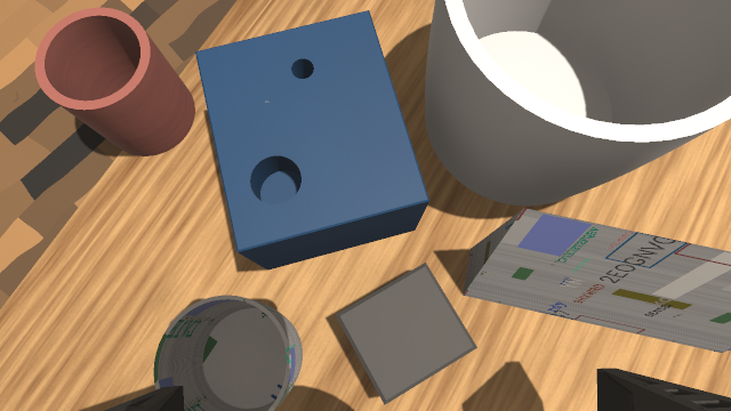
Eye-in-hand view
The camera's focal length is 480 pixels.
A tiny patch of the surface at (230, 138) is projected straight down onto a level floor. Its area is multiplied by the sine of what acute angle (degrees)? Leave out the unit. 90
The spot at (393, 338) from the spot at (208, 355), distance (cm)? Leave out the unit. 6.2
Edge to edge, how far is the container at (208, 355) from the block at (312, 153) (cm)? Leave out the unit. 1.1
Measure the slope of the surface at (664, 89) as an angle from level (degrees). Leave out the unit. 86
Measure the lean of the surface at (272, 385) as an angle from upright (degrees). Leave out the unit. 90
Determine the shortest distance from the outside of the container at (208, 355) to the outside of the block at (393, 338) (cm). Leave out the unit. 1.4
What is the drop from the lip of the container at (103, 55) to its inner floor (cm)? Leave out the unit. 3.8
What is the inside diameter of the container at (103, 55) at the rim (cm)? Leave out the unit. 2.9
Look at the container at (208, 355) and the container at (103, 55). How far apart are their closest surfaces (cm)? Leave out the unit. 6.5
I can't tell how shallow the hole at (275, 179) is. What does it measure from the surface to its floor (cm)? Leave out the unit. 1.4
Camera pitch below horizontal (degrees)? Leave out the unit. 76
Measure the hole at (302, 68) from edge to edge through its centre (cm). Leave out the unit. 0.7
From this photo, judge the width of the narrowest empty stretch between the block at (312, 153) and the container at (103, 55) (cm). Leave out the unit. 1.4
